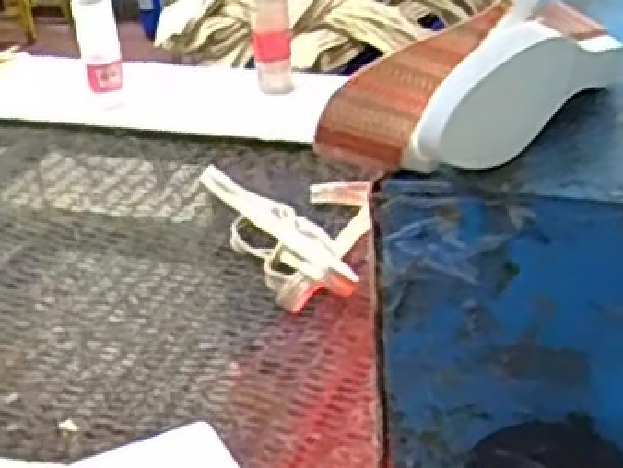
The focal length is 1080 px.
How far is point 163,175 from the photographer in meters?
1.561

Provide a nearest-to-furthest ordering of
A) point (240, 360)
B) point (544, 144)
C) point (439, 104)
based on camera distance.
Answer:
point (439, 104) → point (544, 144) → point (240, 360)

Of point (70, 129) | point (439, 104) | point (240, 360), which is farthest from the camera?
point (70, 129)

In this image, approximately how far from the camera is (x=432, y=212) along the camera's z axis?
618 millimetres

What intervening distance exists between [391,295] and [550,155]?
0.127 metres

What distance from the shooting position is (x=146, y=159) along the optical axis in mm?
1622

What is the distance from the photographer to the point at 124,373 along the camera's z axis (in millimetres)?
1141

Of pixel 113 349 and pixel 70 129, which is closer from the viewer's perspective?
pixel 113 349

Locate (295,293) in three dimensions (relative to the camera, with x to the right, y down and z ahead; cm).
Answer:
(-1.7, 6.5, 118.2)

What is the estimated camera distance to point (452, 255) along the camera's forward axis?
62.3 cm

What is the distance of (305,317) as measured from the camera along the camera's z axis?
3.911ft

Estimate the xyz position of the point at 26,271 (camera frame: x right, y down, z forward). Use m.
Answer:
(-0.351, 0.046, 1.373)

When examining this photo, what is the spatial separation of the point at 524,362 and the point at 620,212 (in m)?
0.120

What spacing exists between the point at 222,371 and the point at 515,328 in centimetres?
54.6

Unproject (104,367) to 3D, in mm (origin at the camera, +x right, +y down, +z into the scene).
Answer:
(-215, 139, 1150)

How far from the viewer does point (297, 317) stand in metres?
1.194

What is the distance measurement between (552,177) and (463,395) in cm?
14.7

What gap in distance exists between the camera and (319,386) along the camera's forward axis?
1.080 meters

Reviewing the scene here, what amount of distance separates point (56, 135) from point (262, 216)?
0.522 m

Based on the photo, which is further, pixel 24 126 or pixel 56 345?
pixel 24 126

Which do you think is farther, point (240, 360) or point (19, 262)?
point (19, 262)

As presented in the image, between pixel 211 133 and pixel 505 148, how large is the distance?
103.2 centimetres

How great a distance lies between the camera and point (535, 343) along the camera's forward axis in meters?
0.629
